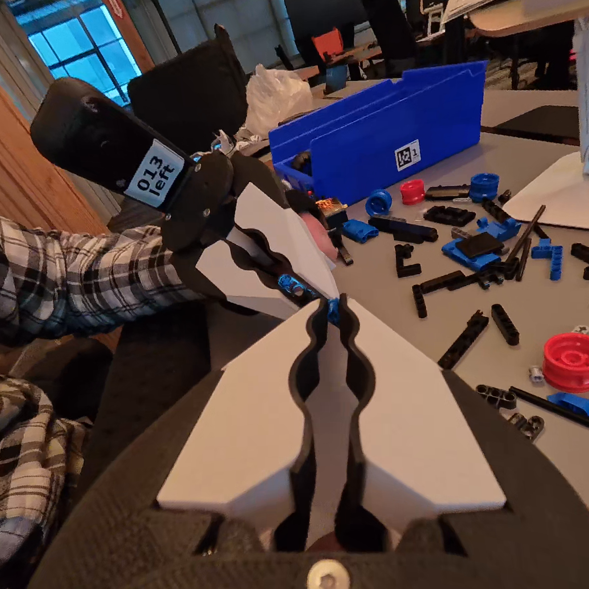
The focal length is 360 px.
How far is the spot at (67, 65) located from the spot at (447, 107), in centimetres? 684.2 centimetres
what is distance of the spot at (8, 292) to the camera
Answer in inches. 14.7 inches
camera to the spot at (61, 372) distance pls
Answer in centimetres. 56.2 centimetres
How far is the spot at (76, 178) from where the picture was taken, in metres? 4.383 metres
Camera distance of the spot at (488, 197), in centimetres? 40.0 centimetres
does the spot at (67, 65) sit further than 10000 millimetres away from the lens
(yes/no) No
